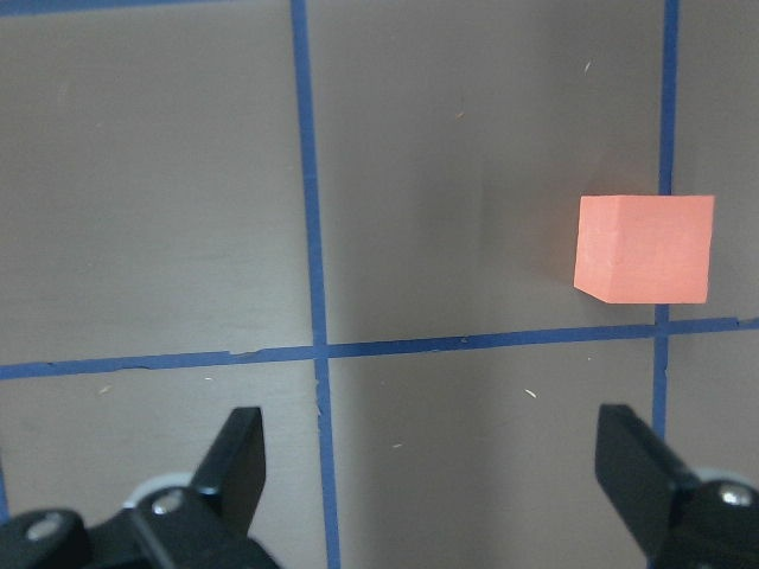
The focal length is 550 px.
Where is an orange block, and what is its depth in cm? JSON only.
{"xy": [644, 245], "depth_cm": 31.3}
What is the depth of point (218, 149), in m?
0.36
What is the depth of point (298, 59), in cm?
35.4
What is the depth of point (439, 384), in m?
0.38
